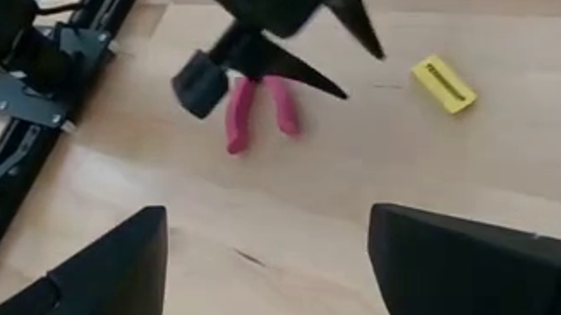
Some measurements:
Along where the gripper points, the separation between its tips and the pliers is 15.0in.
